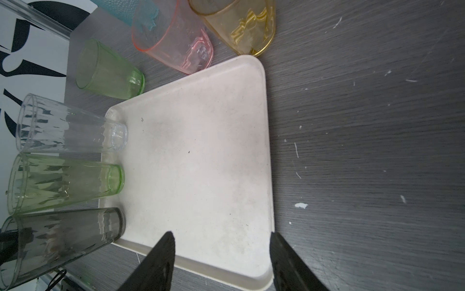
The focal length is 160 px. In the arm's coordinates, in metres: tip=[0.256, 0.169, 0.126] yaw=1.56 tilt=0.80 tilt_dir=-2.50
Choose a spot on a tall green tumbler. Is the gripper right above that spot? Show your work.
Tall green tumbler: pixel (65, 181)
Where the gripper would land: (277, 206)
Gap right in the picture ≈ -0.288 m
Gap up in the picture ≈ 0.020 m
Picture right, in the arm's axes = (cos(yaw), sin(yaw)) = (cos(1.56), sin(1.56)) = (0.011, 1.000)
Picture up, in the arm's axes = (-sin(yaw), cos(yaw)) = (-1.000, 0.011)
Move = gap right × picture right + gap up × picture up = -0.288 × (0.011, 1.000) + 0.020 × (-1.000, 0.011) = (-0.023, -0.288) m
Goal = tip + move = (0.256, 0.169) + (-0.023, -0.288) = (0.233, -0.119) m
Distance to move = √((-0.023)² + (-0.288)²) = 0.289 m
Lined up (within 0.02 m)? 0.289 ≥ 0.02, so no
